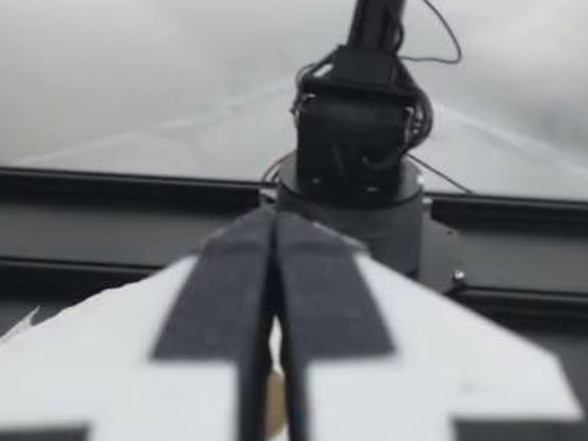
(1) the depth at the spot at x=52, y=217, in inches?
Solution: 33.5 in.
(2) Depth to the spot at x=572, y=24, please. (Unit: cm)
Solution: 86.7 cm.
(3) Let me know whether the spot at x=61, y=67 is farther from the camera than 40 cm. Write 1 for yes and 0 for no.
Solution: 1
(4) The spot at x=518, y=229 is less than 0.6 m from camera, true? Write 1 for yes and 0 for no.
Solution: 0
